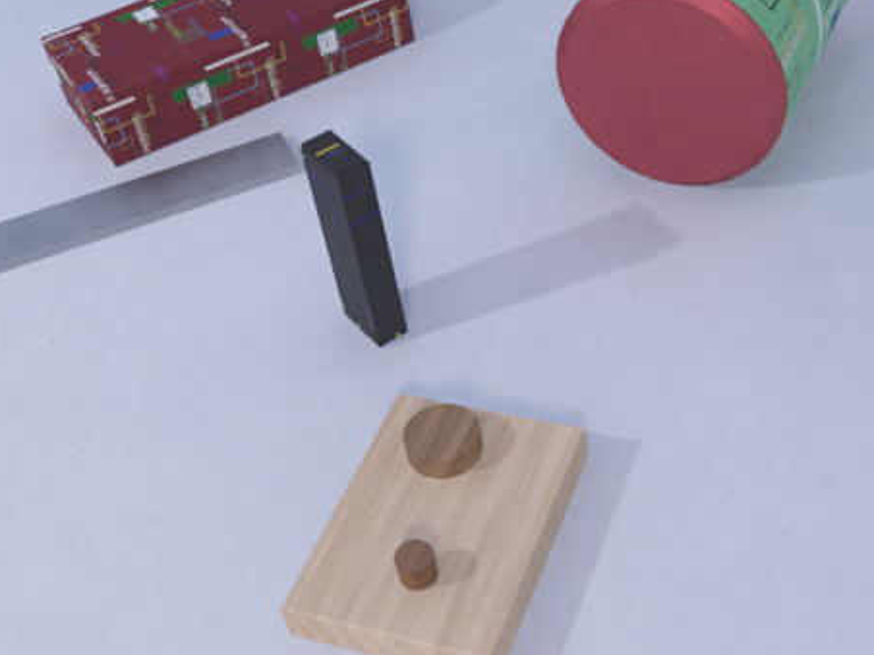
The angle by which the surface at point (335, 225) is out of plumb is 0°.
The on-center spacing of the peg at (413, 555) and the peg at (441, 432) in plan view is 40 millimetres.
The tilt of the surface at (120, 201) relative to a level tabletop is 0°.
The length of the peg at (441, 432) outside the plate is 7 millimetres.
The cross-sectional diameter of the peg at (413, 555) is 10 millimetres.
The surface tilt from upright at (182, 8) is 90°.
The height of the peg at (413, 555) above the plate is 8 millimetres.
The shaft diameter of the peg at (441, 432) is 20 millimetres.
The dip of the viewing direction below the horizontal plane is 43°.
